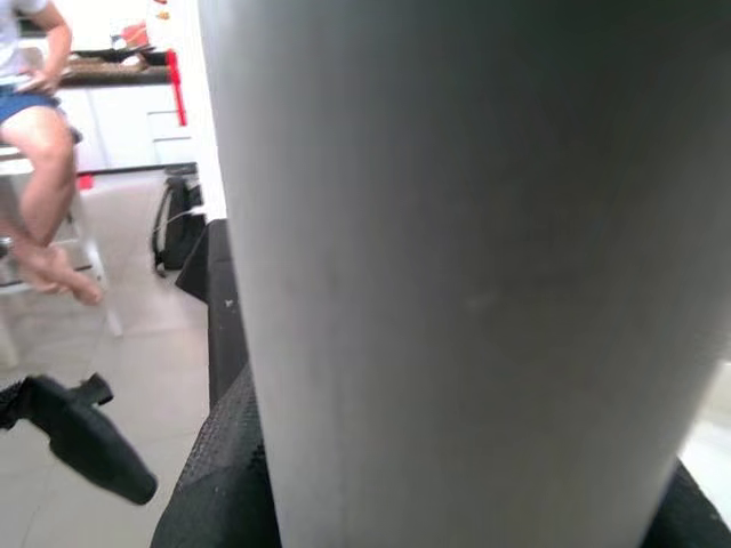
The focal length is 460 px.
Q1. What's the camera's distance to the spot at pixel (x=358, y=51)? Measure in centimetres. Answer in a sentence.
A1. It's about 4.6 centimetres away.

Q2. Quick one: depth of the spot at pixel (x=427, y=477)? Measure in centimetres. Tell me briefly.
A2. Maybe 6.0 centimetres.

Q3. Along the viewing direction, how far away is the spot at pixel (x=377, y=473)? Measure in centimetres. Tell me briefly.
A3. Looks like 6.1 centimetres.

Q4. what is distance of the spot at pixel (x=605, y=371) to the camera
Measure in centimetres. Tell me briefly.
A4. About 5.4 centimetres from the camera.

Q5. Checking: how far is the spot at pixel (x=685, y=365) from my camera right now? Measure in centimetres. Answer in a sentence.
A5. The depth is 5.7 centimetres.

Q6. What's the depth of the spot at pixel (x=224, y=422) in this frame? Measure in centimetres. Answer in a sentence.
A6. The spot at pixel (x=224, y=422) sits about 7.0 centimetres away.

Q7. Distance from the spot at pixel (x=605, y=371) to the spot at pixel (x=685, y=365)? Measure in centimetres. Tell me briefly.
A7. Around 1.2 centimetres, point to point.

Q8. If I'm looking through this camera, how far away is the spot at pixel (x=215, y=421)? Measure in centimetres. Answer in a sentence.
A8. I'd say 7.1 centimetres.

